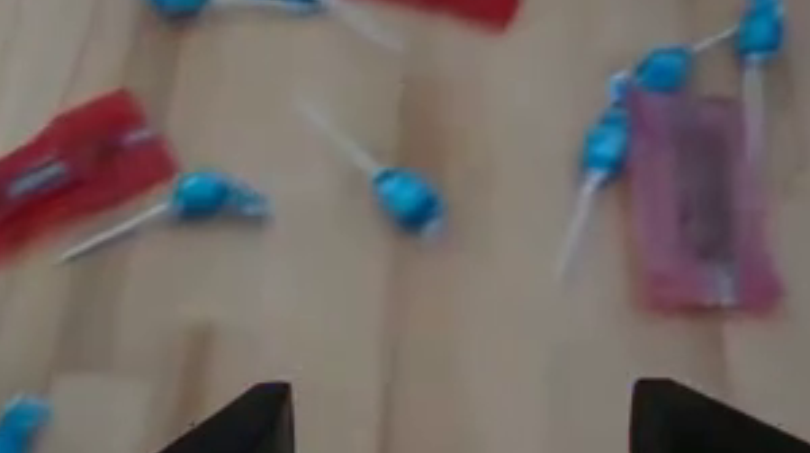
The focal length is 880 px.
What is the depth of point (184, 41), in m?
0.43
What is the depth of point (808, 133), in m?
0.40
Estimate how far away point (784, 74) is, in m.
0.41
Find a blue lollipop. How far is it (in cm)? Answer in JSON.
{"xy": [209, 198], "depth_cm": 38.0}
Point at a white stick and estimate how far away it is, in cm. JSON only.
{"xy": [155, 211], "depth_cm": 39.2}
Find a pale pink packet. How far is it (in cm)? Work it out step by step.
Location: (706, 262)
Endpoints: (633, 208), (762, 196)
Size in pixels = sqrt((762 - 633)**2 + (208 - 196)**2) = 130 px
Actual size ~ 5.8 cm
Depth = focal length * actual size / size in pixels = 880 * 5.8 / 130 = 39.3 cm
